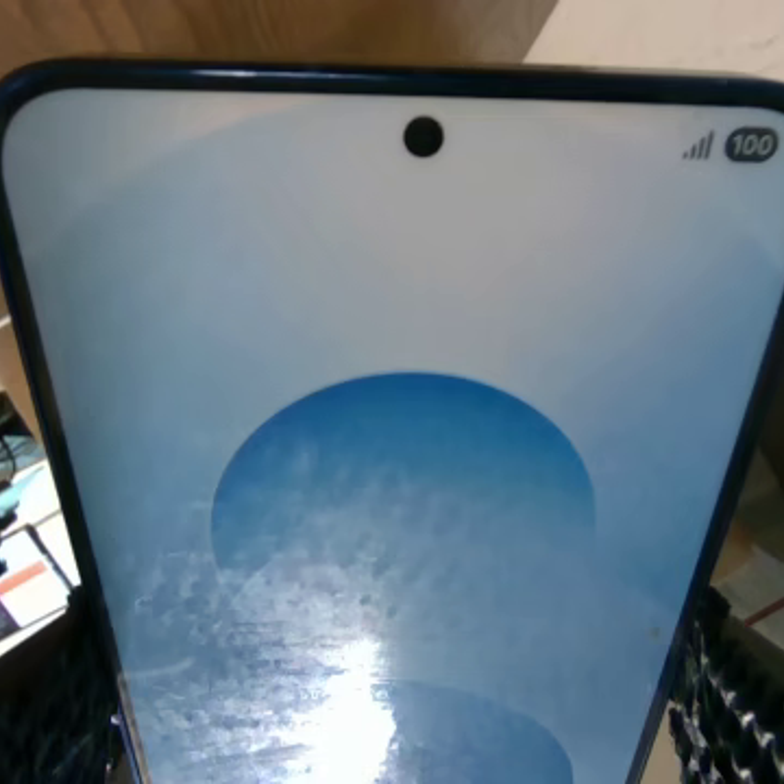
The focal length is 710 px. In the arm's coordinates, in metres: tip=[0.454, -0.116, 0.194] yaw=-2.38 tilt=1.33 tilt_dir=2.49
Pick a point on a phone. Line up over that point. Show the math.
Phone: pixel (403, 295)
Where the gripper would land: (395, 642)
Error right in the picture ≈ 0.026 m
Error up in the picture ≈ 0.023 m
Picture right, in the arm's axes = (cos(yaw), sin(yaw)) = (cos(-2.38), sin(-2.38)) = (-0.724, -0.690)
Picture up, in the arm's axes = (-sin(yaw), cos(yaw)) = (0.690, -0.724)
Move = error right · picture right + error up · picture up = 0.026 · (-0.724, -0.690) + 0.023 · (0.690, -0.724) = (-0.003, -0.035) m
New position = tip + move = (0.454, -0.116) + (-0.003, -0.035) = (0.451, -0.151) m
Distance to move = √((-0.003)² + (-0.035)²) = 0.035 m
Lined up to begin with (within 0.02 m)? 0.035 ≥ 0.02, so no
